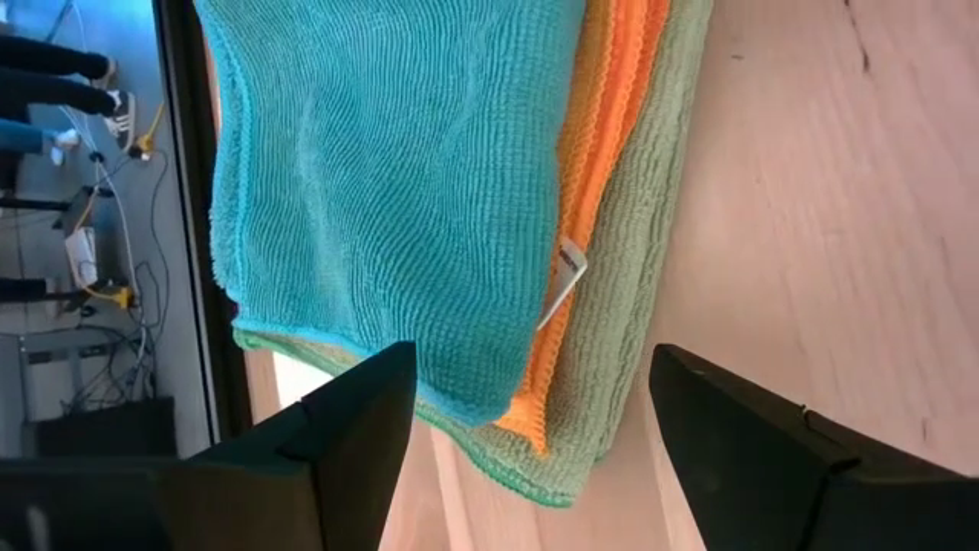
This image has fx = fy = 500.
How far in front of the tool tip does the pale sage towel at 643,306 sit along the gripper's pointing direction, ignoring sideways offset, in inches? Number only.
1.5
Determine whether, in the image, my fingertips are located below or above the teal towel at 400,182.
below
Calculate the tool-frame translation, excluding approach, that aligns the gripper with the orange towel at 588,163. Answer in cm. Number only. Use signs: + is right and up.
1.5, 4.0
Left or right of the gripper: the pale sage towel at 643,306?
right
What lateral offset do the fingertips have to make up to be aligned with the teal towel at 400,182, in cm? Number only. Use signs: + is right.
-3.8
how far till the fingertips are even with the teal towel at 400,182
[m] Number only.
0.050
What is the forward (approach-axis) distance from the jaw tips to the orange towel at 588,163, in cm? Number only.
3.7
